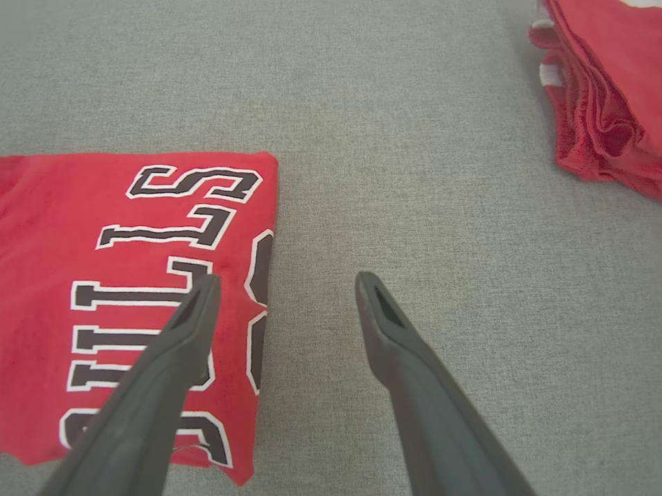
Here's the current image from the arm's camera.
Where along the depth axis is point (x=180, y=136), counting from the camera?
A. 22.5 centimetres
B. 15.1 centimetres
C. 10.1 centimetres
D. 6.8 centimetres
A.
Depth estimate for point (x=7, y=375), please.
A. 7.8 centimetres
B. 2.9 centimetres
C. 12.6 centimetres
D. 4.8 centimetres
C.
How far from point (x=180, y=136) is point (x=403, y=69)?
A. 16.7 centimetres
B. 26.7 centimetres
A.
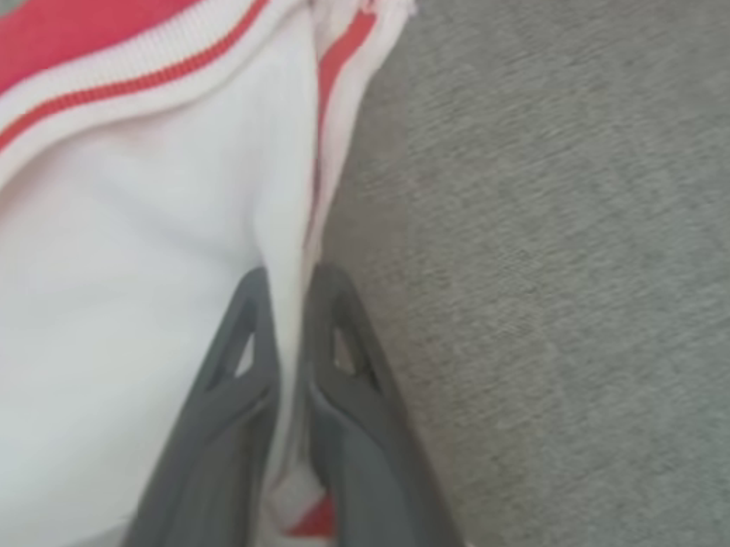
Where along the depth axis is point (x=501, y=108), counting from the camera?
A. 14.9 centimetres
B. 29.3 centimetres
A.
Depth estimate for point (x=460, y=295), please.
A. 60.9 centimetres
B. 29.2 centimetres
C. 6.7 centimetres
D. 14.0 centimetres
D.
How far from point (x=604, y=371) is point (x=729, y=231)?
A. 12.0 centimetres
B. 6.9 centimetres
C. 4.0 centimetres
C.
